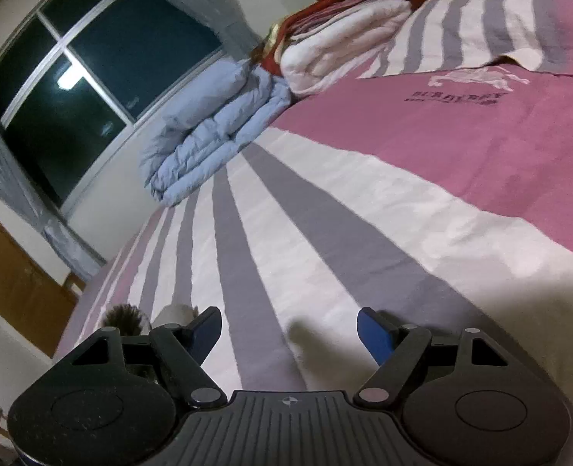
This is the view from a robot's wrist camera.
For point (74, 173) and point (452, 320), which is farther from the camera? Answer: Point (74, 173) is the farther one.
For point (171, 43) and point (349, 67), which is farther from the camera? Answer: Point (171, 43) is the farther one.
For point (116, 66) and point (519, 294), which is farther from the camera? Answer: Point (116, 66) is the farther one.
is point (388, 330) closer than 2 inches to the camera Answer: Nope.
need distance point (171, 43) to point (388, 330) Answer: About 76.5 inches.
